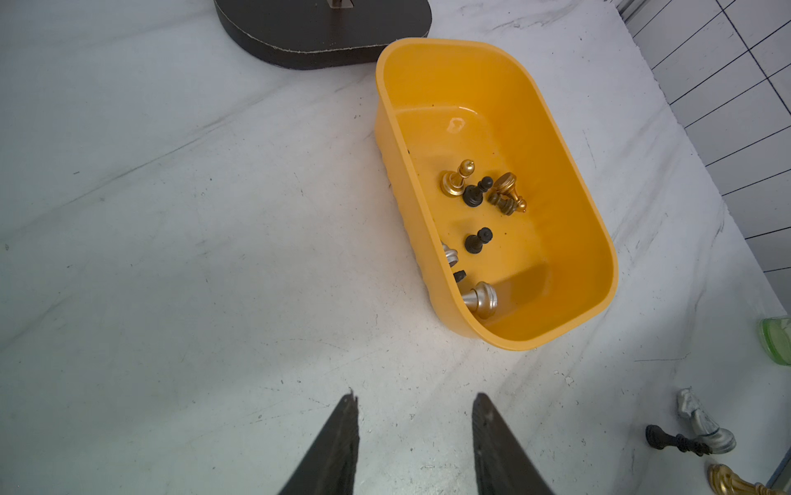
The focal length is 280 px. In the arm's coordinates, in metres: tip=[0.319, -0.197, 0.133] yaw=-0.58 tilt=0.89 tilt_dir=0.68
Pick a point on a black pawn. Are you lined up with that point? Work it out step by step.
Black pawn: at (473, 243)
Going straight down, the gripper lands at: (349, 381)
Error right in the image ~ 0.101 m
Error up in the image ~ 0.105 m
Image right, in the arm's axes = (cos(yaw), sin(yaw)) = (cos(-0.58), sin(-0.58)) = (0.836, -0.548)
Image up, in the arm's axes = (-sin(yaw), cos(yaw)) = (0.548, 0.836)
Move = error right * image right + error up * image up = 0.101 * (0.836, -0.548) + 0.105 * (0.548, 0.836) = (0.142, 0.032) m
New position = tip + move = (0.319, -0.197) + (0.142, 0.032) = (0.461, -0.165) m
Length of the move = sqrt(0.142**2 + 0.032**2) = 0.146 m
Lined up (within 0.02 m)? 0.146 >= 0.02, so no
